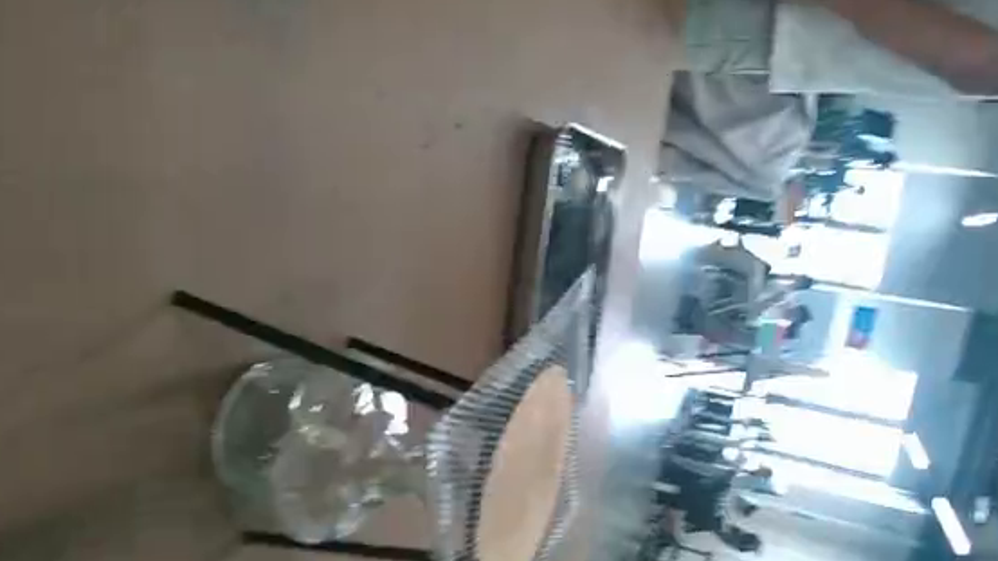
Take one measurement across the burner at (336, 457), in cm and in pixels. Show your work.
Real size ≈ 7.9 cm
Edge pixels: (213, 429), (405, 473)
Size in the image = √((405 - 213)² + (473 - 429)²) = 197 px
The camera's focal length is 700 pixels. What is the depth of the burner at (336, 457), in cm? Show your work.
Distance = focal length × real size / size in the image = 700 × 7.9 / 197 = 28.1 cm
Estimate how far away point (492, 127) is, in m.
0.448
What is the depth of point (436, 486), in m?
0.182
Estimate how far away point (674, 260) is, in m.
5.562
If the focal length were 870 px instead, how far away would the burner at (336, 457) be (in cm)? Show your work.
Distance = focal length × real size / size in the image = 870 × 7.9 / 197 = 34.9 cm
